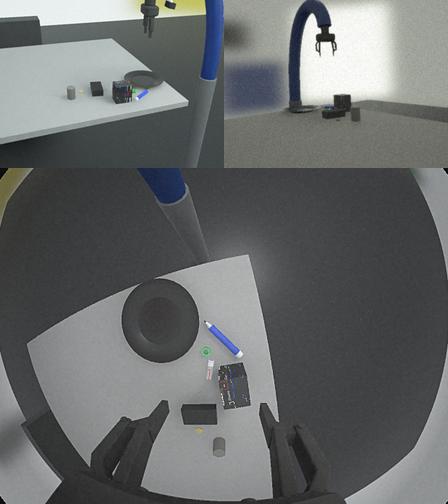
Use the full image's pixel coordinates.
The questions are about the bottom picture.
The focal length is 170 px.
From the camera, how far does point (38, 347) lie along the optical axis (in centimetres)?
40.8

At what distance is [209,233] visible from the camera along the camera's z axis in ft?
3.52

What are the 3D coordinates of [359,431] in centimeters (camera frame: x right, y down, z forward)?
(169.8, 119.6, 143.7)

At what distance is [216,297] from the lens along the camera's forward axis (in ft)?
1.27

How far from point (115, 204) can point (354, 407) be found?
10.146 ft

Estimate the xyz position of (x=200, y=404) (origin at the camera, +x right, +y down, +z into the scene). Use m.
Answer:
(-0.063, 0.185, 0.438)

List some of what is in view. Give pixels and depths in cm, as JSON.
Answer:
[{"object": "block", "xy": [199, 414], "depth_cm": 41.1}, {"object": "coin", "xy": [199, 430], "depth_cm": 45.4}, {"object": "box", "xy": [234, 386], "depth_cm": 33.8}, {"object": "plate", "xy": [160, 320], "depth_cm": 39.3}, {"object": "nut", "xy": [205, 353], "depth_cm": 40.5}, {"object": "battery", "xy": [210, 369], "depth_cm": 40.5}]

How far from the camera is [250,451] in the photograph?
47.6cm

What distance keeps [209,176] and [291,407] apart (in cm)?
210.1

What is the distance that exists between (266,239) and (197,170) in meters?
0.88

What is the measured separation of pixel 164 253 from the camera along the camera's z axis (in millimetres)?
1095

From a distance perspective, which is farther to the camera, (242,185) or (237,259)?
(242,185)

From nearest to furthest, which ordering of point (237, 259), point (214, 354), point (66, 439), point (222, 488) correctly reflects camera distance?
1. point (237, 259)
2. point (214, 354)
3. point (222, 488)
4. point (66, 439)

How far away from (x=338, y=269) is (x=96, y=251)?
204.2 cm

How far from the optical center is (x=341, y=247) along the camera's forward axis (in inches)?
42.36

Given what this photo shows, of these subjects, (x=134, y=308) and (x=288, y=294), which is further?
(x=288, y=294)

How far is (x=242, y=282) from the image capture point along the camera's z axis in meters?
0.38

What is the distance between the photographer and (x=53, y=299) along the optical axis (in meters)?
1.12
